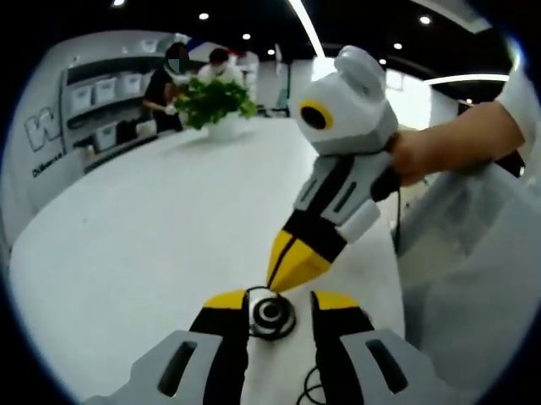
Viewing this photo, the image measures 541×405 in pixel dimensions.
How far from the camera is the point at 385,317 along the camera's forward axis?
136mm

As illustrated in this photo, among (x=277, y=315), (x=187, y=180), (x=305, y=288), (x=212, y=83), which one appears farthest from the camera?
(x=212, y=83)

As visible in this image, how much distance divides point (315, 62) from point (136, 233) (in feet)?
18.514

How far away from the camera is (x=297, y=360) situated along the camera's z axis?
111 mm

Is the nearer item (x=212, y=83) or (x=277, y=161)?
(x=277, y=161)

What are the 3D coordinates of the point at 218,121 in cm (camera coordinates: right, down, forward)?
(-23.6, -35.7, 65.2)

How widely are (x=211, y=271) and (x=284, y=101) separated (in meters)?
2.035

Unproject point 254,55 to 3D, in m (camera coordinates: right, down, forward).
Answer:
(-0.547, -3.809, 3.260)

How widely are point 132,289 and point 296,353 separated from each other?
19.5 centimetres

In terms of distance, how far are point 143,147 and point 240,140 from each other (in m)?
0.639

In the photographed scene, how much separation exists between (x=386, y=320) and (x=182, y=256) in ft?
0.827

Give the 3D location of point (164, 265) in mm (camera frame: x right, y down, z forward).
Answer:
(-141, 73, 188)

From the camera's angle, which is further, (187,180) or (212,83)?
(212,83)

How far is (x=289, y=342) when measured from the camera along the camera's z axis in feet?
0.413

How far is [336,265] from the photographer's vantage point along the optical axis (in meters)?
0.202

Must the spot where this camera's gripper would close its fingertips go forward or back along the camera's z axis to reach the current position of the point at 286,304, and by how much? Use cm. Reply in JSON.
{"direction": "forward", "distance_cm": 2.5}

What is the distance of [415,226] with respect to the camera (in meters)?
0.218

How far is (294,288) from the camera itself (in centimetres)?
17.6

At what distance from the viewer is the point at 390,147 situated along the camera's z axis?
12.0 cm

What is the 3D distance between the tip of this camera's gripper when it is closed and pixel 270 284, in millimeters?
17

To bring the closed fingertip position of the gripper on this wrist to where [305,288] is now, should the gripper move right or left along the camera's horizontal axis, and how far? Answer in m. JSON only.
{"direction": "right", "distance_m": 0.028}

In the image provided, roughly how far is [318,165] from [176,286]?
202mm

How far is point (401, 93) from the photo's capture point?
3257 millimetres

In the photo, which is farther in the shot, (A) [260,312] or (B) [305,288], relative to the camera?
(B) [305,288]

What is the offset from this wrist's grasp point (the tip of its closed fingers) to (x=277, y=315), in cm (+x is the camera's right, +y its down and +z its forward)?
(-0.2, 3.2, 1.6)

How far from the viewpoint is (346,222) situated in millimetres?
111

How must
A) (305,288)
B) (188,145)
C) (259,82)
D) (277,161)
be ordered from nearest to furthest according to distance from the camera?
1. (305,288)
2. (277,161)
3. (188,145)
4. (259,82)
